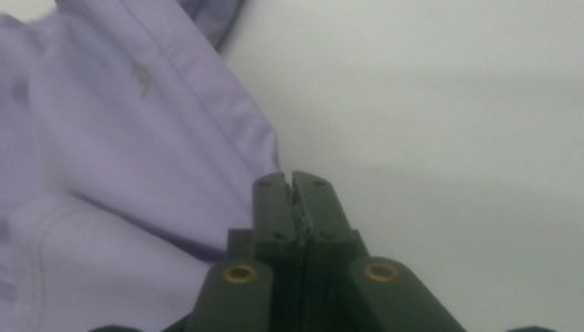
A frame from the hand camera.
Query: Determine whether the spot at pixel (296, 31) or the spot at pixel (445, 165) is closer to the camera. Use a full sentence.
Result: Weighing the spot at pixel (296, 31) against the spot at pixel (445, 165) for camera distance, the nearer is the spot at pixel (445, 165).
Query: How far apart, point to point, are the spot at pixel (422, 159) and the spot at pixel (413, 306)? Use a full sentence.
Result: The vector from the spot at pixel (422, 159) to the spot at pixel (413, 306) has a length of 11.8 centimetres.
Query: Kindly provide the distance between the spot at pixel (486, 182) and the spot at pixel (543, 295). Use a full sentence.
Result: The 3D distance between the spot at pixel (486, 182) and the spot at pixel (543, 295) comes to 4.3 centimetres.
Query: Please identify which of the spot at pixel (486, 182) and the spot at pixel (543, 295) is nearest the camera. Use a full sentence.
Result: Between the spot at pixel (486, 182) and the spot at pixel (543, 295), the one closer to the camera is the spot at pixel (543, 295).
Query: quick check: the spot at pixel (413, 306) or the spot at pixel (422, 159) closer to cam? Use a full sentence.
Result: Of the spot at pixel (413, 306) and the spot at pixel (422, 159), the shallower in depth is the spot at pixel (413, 306).
